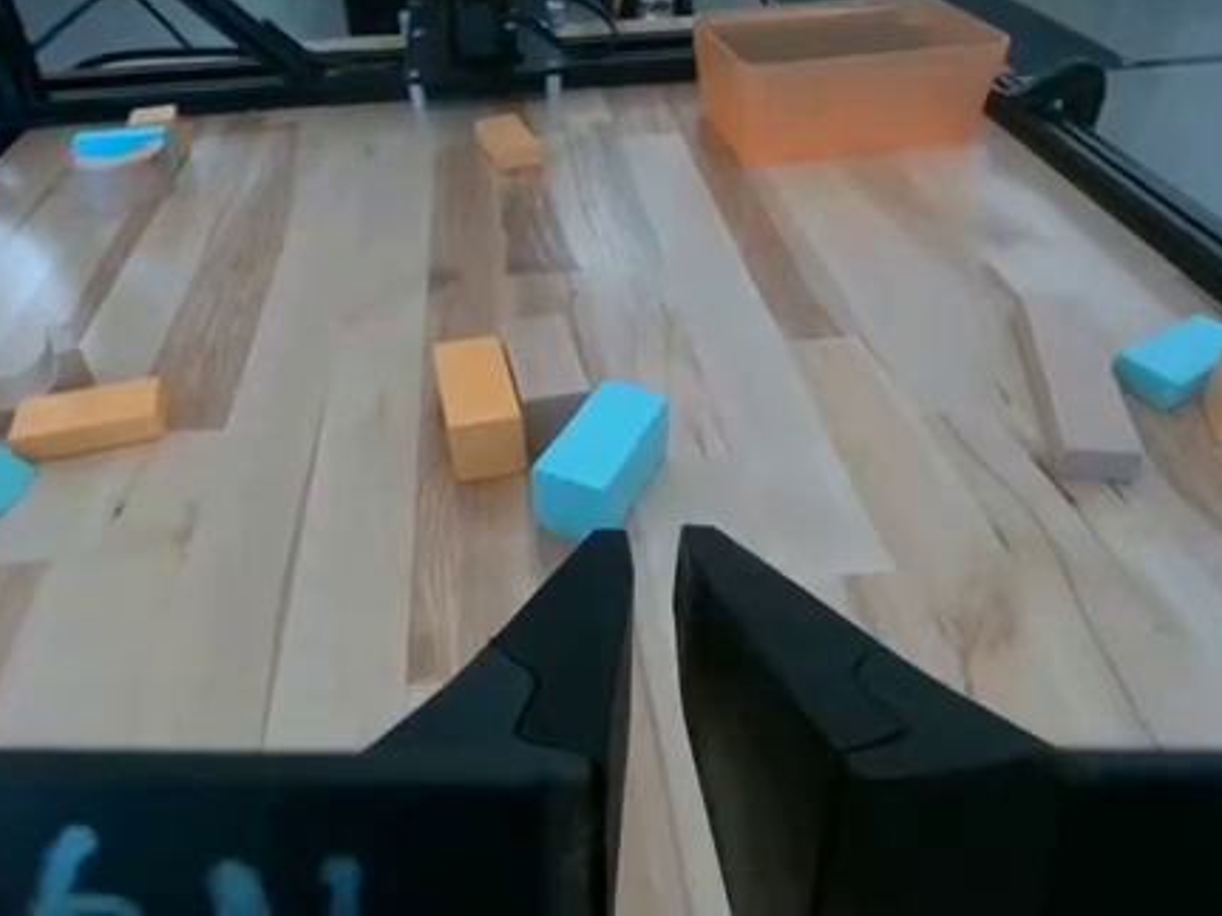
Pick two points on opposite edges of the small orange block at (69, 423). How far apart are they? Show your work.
Actual span ≈ 6.4 cm
Endpoints: (10, 434), (164, 407)
Span in pixels = √((164 - 10)² + (434 - 407)²) = 156 px
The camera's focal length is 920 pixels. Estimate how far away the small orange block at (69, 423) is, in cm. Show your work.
Distance from the camera = focal length × actual span / span in pixels = 920 × 6.4 / 156 = 37.7 cm
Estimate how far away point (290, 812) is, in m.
0.04
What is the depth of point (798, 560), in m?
0.34
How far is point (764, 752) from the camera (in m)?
0.08
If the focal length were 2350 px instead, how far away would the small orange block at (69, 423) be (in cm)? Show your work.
Distance from the camera = focal length × actual span / span in pixels = 2350 × 6.4 / 156 = 96.4 cm
